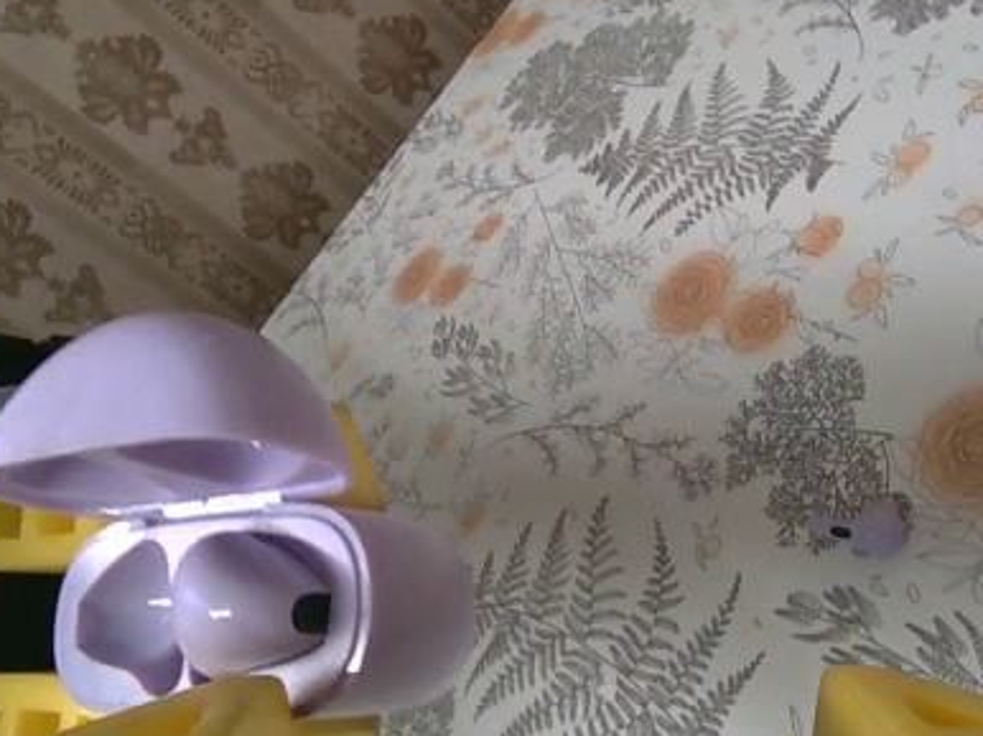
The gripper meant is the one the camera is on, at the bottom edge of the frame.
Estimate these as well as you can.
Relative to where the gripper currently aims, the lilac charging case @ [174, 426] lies 1.3 inches to the left and 1.1 inches up.
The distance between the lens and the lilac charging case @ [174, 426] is 3.5 inches.
